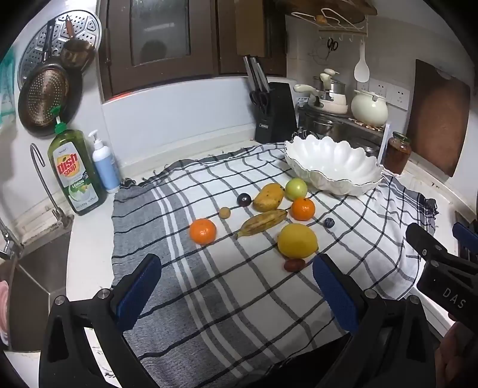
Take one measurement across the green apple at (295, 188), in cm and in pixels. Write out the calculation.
Physical size ≈ 5.0 cm
Edge pixels: (284, 191), (307, 186)
Apparent size = √((307 - 284)² + (191 - 186)²) = 24 px
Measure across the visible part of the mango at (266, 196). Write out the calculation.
Physical size ≈ 4.7 cm
Edge pixels: (259, 191), (278, 205)
Apparent size = √((278 - 259)² + (205 - 191)²) = 24 px
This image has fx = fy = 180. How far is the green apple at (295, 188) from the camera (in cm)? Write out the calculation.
Depth = focal length · physical size / apparent size = 180 · 5.0 / 24 = 37.5 cm
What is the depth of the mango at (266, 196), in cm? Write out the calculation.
Depth = focal length · physical size / apparent size = 180 · 4.7 / 24 = 35.2 cm
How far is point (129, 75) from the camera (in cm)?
38.1
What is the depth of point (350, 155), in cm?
49.3
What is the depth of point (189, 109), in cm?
52.0
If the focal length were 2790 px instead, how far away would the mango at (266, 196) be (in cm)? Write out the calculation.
Depth = focal length · physical size / apparent size = 2790 · 4.7 / 24 = 546.4 cm
